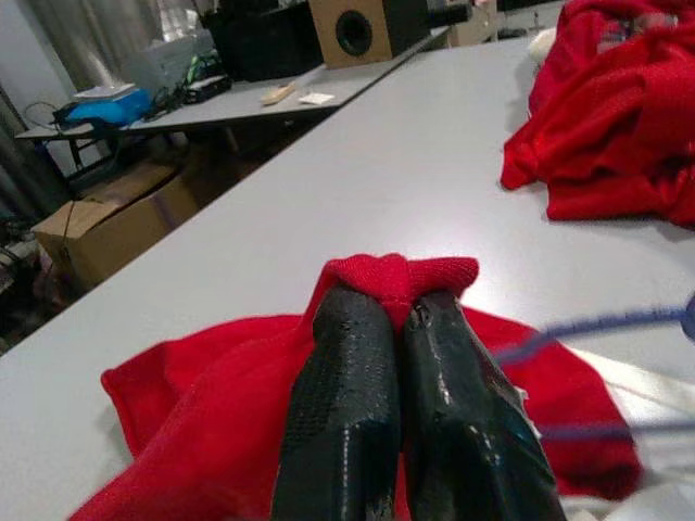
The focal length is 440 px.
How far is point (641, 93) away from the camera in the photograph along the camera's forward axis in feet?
1.108

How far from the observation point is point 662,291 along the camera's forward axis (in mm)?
296

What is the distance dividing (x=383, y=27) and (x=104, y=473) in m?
1.140

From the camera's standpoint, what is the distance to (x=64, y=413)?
0.341 metres

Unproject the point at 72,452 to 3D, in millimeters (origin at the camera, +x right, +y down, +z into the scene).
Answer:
(-195, 133, 304)

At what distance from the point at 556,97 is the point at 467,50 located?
0.629 metres

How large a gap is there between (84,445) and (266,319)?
0.498 feet

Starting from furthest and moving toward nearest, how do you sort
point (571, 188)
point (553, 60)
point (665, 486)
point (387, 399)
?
point (553, 60) → point (571, 188) → point (665, 486) → point (387, 399)

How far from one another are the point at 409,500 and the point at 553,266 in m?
0.324

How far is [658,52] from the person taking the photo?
0.437 metres

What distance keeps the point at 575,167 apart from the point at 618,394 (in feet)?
0.790

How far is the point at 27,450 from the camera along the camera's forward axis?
316 millimetres

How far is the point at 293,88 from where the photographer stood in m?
1.141

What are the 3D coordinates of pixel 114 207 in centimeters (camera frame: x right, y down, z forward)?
(-68.9, -15.2, 126.7)

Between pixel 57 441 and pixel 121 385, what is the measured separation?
80mm

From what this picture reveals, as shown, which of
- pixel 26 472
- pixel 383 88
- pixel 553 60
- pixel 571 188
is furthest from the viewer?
pixel 383 88

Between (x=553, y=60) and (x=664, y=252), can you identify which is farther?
(x=553, y=60)

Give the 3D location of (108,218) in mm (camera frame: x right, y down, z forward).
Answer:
(-695, -119, 1244)

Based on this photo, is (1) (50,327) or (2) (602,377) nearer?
(2) (602,377)

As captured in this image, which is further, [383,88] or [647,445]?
[383,88]

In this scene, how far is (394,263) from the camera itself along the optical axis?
8.4cm

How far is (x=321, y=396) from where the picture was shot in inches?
2.39

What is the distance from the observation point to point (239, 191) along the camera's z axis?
2.156 feet
